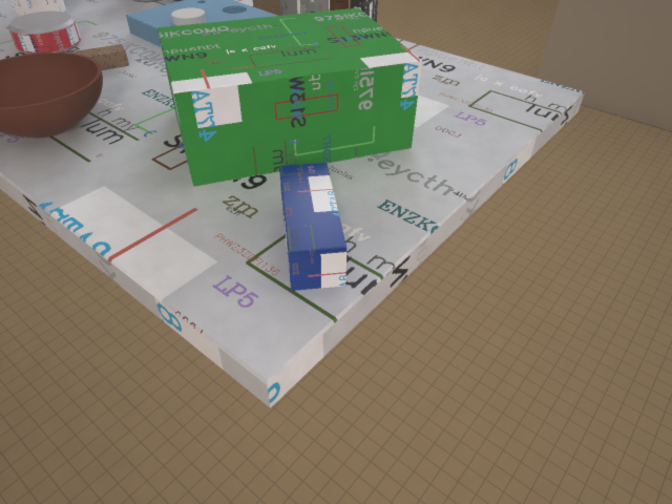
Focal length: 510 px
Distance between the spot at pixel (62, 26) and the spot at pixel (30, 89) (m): 0.176
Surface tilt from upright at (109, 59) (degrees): 1
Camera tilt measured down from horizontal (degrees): 42
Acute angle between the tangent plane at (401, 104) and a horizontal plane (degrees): 90
